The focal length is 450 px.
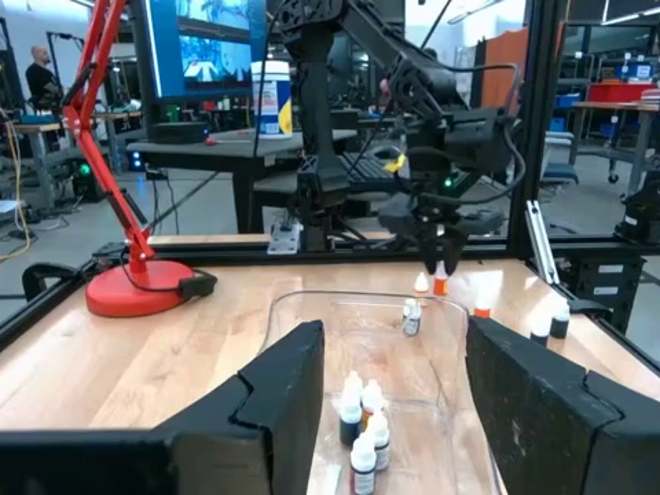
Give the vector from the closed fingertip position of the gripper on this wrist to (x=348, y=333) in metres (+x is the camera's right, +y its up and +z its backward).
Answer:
(0.008, -0.084, -0.433)

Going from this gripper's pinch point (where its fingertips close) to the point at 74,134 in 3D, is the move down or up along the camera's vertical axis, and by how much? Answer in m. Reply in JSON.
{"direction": "up", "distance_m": 0.184}

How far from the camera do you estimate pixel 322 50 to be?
0.680 m

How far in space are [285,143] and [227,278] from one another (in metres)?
0.593

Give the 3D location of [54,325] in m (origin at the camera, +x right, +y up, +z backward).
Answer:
(-0.345, -0.098, -0.570)

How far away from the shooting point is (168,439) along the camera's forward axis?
3.6 cm

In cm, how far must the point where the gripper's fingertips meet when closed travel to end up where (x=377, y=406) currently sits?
30.6

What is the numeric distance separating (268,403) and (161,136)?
125.6cm

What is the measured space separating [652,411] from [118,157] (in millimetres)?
5841

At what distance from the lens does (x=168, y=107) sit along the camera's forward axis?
1.172 metres

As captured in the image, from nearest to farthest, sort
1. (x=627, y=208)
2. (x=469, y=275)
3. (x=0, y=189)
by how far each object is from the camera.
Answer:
(x=469, y=275), (x=627, y=208), (x=0, y=189)

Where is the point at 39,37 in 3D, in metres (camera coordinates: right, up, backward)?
(-2.921, 2.112, -4.599)

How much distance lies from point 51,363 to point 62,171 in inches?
170.06

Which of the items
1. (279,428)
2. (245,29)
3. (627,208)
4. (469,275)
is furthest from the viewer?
(245,29)

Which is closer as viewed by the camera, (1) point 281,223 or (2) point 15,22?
(1) point 281,223

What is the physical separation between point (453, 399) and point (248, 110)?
1.362m

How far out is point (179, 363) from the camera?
1.605 feet

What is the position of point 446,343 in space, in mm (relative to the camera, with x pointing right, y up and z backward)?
(137, -112, -516)

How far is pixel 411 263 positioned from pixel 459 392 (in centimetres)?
34.3

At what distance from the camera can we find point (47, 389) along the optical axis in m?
0.448

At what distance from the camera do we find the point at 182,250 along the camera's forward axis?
78.3 centimetres

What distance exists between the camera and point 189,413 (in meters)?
0.063

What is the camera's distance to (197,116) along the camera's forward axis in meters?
1.279

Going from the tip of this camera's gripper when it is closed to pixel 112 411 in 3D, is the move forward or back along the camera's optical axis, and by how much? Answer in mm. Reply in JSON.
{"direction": "forward", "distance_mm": 309}

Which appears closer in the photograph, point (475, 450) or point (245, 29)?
point (475, 450)

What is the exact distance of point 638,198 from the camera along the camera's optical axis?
2.410 ft

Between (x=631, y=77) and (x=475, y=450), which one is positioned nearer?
(x=475, y=450)
